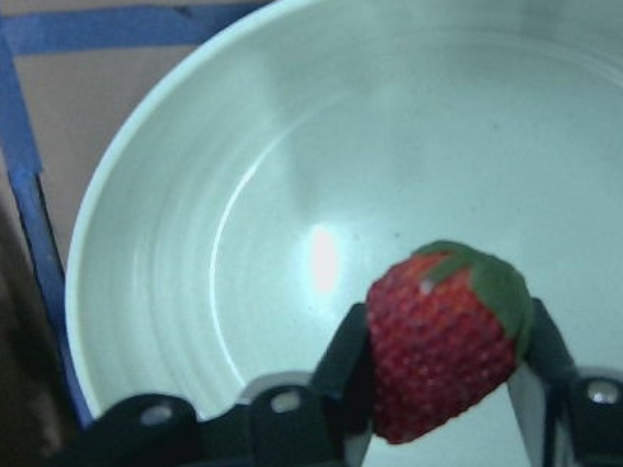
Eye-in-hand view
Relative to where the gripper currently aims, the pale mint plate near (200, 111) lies 6 centimeters to the left and 5 centimeters up.
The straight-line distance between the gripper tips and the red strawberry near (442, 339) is 3 centimeters.
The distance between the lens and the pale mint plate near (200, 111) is 17 centimeters.
